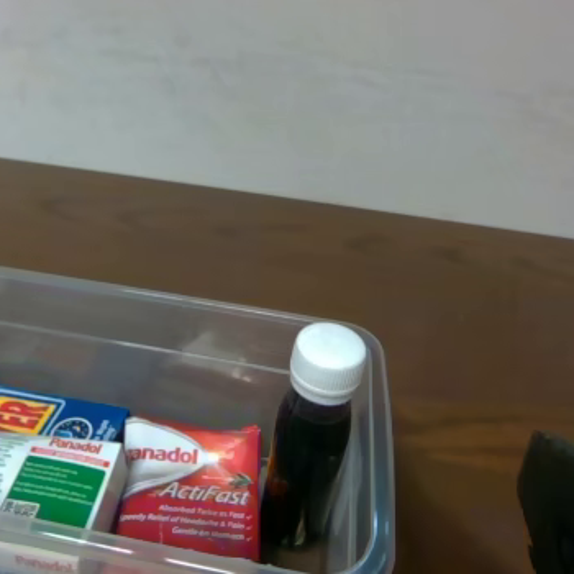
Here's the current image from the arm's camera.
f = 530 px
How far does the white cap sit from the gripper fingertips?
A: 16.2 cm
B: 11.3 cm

B

